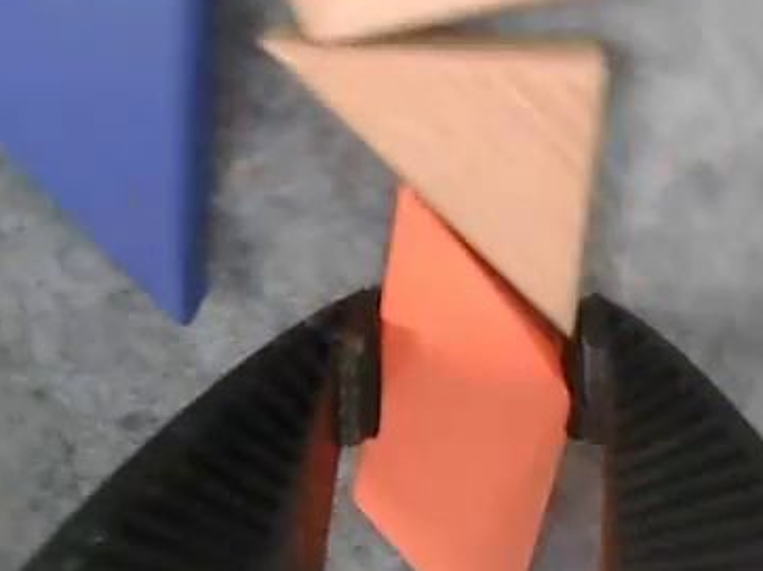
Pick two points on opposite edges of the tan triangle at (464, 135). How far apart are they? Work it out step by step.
True size: about 2.3 cm
Edges: (414, 188), (555, 41)
Size in the image = sqrt((555 - 414)^2 + (188 - 41)^2) = 204 px
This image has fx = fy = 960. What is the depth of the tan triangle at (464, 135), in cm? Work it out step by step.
Depth = focal length * true size / size in the image = 960 * 2.3 / 204 = 10.8 cm
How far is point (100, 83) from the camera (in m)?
0.102
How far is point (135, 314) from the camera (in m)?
0.126
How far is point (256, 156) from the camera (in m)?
0.114
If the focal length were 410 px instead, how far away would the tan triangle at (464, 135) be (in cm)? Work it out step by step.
Depth = focal length * true size / size in the image = 410 * 2.3 / 204 = 4.6 cm
